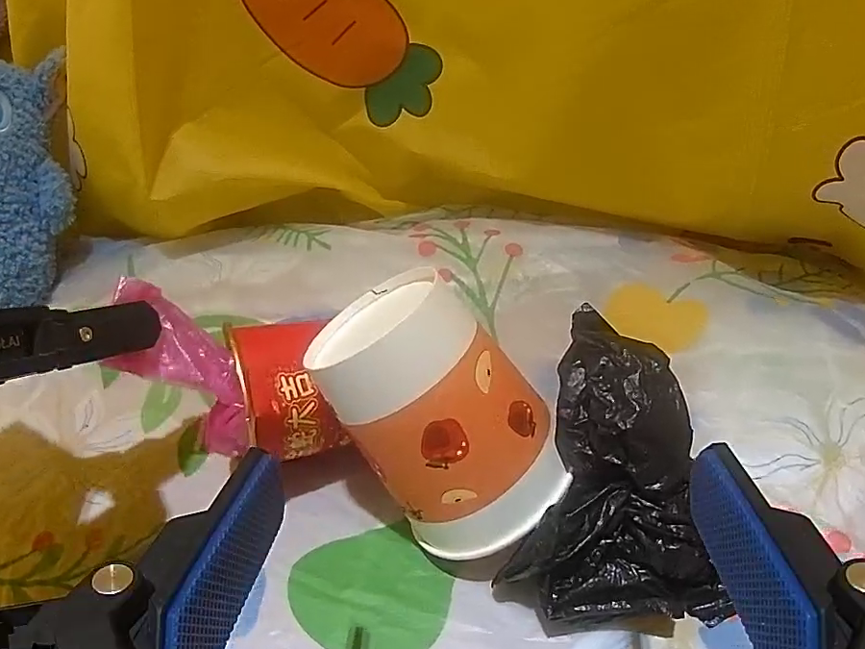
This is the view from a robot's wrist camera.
After rotating the photo 90 degrees clockwise, is the white-topped paper cup at (427, 394) lower or higher than the red cup at (293, 424)? Answer in JSON.

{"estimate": "lower"}

From the camera's viewpoint, on which side of the white-topped paper cup at (427, 394) is the red cup at (293, 424) located: left or right? Answer in JSON.

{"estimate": "left"}

